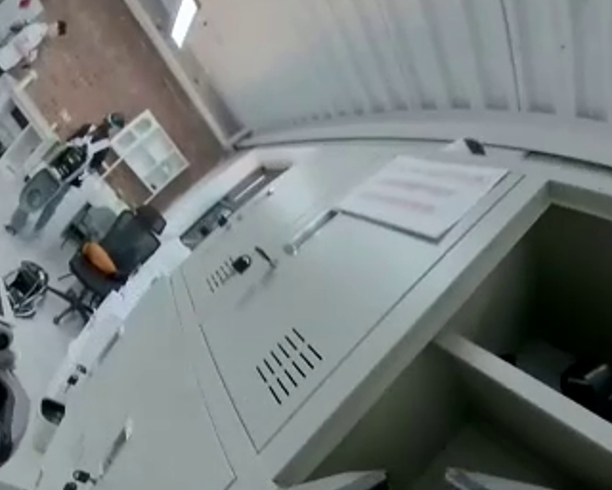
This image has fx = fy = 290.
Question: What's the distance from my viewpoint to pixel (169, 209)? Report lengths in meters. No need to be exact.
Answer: About 5.00 m

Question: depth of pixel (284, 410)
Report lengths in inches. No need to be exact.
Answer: About 9 in

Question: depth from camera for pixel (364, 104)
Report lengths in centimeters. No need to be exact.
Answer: About 231 cm

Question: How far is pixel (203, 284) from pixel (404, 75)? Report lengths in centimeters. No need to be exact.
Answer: About 185 cm

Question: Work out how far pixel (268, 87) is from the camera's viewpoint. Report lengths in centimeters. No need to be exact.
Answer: About 347 cm

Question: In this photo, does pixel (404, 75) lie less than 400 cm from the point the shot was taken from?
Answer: Yes

